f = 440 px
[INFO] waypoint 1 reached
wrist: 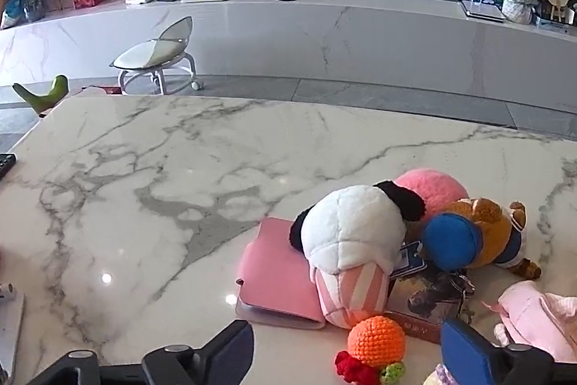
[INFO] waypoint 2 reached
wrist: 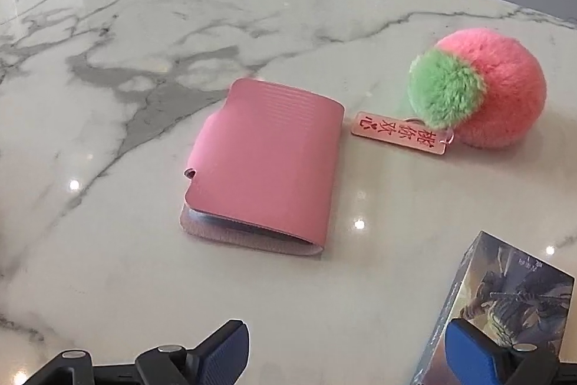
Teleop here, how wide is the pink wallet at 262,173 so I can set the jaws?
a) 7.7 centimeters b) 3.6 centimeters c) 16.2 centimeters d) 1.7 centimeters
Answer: a)
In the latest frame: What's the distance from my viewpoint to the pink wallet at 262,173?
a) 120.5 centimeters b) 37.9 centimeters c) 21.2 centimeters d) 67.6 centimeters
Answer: c)
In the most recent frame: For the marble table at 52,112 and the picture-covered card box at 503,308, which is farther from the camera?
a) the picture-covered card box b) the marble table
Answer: b)
